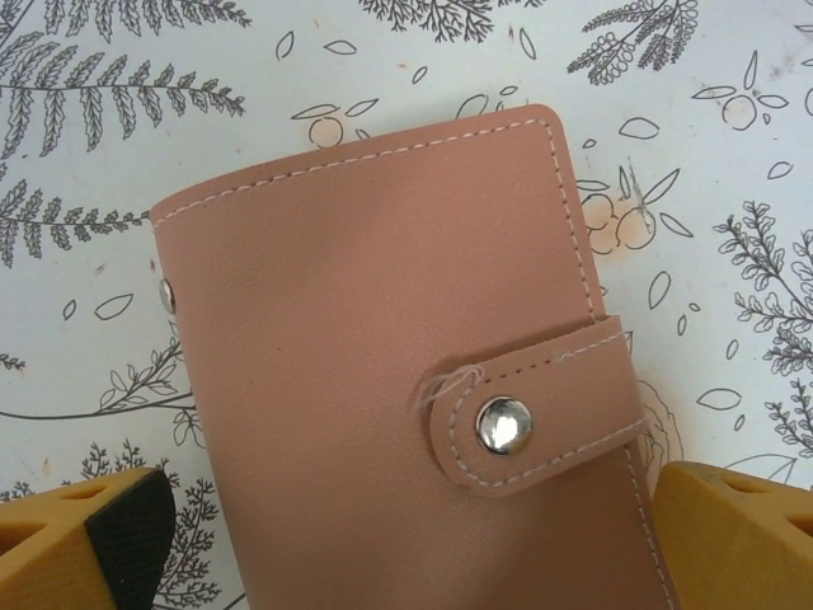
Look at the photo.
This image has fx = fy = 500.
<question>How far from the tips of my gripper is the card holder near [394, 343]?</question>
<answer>approx 32 mm</answer>
